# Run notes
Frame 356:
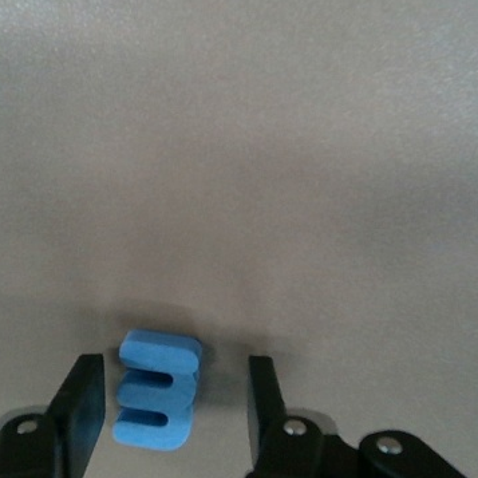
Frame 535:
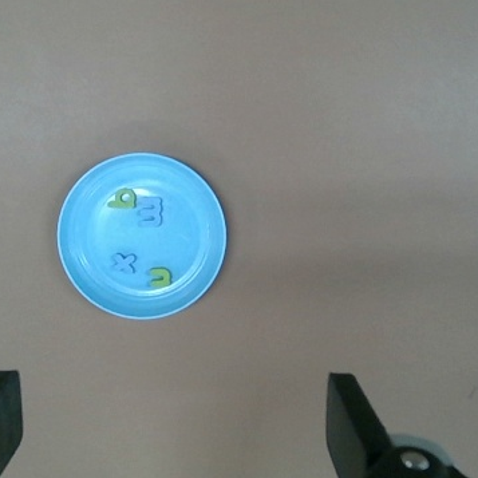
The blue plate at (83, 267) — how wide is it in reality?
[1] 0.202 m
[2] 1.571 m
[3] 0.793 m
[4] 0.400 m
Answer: 1
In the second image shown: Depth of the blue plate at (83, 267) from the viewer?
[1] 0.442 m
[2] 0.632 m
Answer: 2
